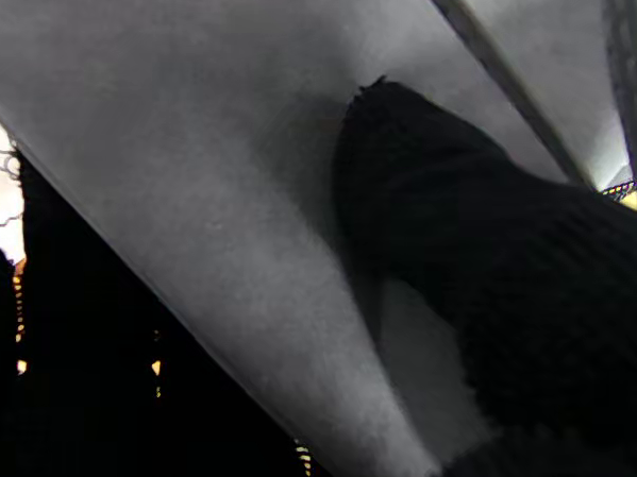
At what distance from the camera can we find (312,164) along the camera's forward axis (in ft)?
0.337

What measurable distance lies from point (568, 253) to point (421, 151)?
0.094 ft

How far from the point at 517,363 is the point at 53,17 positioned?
0.083 meters

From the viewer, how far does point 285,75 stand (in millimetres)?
104

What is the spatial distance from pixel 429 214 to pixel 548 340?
2.3cm

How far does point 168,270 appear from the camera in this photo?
90 mm

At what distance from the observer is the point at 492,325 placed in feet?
0.231

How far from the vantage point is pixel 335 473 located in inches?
3.76

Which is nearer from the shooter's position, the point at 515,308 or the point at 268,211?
the point at 515,308

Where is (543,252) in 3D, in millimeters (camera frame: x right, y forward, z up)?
(24, 70, -1)

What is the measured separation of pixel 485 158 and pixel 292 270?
0.110 feet

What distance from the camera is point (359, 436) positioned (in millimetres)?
95

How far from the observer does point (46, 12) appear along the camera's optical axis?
0.087m

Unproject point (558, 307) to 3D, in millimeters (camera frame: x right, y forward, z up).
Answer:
(25, 67, -7)

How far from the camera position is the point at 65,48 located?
88 mm

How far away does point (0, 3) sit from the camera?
0.085 meters

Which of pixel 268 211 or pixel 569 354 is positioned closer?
pixel 569 354

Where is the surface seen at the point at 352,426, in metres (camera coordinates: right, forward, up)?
(0.005, 0.095, -0.029)

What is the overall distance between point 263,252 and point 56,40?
4.8cm
